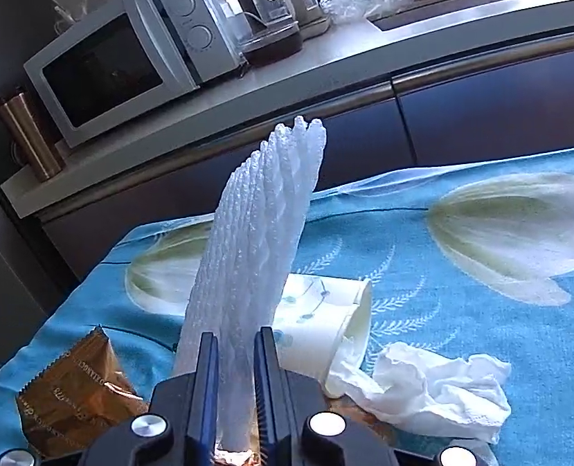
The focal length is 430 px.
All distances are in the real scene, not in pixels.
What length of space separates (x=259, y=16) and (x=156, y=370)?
3.270ft

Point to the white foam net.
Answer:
[257,246]

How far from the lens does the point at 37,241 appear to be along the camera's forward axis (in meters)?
0.786

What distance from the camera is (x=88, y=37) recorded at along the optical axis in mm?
731

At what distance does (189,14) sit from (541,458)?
2.690ft

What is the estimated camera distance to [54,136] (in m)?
0.878

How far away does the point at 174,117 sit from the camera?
667 mm

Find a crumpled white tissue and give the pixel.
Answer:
(437,388)

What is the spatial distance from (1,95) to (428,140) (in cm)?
88.4

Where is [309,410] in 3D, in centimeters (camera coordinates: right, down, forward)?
(0.5, 3.6, 8.1)

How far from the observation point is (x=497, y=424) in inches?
5.48

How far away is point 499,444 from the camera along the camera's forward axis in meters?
0.158

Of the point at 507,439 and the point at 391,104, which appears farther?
the point at 391,104

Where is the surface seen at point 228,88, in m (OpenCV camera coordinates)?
(-0.094, -0.244, 0.686)

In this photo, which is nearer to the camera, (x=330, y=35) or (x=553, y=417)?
(x=553, y=417)

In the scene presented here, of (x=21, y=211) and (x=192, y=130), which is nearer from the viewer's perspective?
(x=192, y=130)

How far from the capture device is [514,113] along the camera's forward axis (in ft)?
1.826

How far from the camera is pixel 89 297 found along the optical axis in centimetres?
42.2

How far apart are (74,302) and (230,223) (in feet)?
1.184
